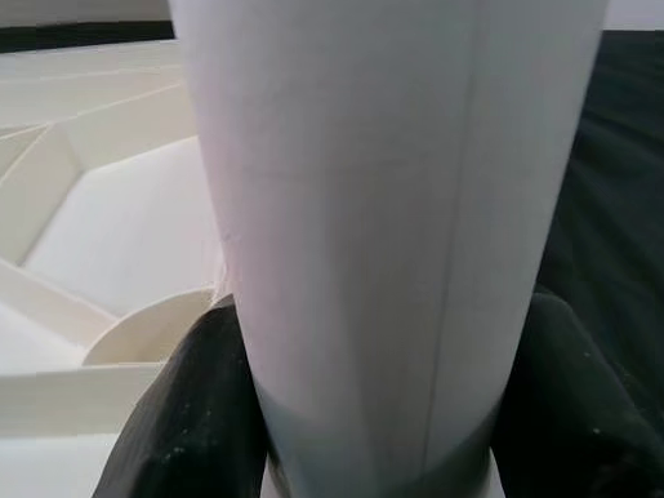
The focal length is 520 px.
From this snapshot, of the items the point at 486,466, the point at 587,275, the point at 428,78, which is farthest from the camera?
the point at 587,275

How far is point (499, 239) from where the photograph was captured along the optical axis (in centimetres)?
5.1

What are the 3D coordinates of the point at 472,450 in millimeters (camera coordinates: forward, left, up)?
(66, -18, -26)

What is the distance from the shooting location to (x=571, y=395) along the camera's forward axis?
0.200ft

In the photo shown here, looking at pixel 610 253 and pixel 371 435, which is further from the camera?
pixel 610 253

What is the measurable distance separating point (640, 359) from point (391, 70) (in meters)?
0.25

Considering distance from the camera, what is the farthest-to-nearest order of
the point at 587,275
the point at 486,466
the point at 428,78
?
the point at 587,275
the point at 486,466
the point at 428,78

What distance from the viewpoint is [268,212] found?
51mm

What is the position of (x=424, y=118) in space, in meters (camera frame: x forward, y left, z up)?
(0.047, -0.008, 0.012)

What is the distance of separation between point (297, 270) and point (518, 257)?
0.074 ft

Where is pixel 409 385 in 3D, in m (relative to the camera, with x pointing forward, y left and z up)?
(0.055, -0.008, -0.015)

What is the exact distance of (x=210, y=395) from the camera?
0.06 metres

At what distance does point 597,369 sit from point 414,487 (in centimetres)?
2.7

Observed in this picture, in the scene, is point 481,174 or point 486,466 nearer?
point 481,174

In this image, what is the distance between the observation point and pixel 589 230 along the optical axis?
13.34 inches

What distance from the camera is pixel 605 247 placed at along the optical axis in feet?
1.06

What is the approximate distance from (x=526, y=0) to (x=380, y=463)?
0.167 feet

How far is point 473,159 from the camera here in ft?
0.16

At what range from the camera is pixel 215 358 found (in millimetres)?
67

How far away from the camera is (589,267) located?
30.3cm

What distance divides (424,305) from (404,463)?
2.3 centimetres

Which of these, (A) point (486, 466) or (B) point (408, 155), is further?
(A) point (486, 466)
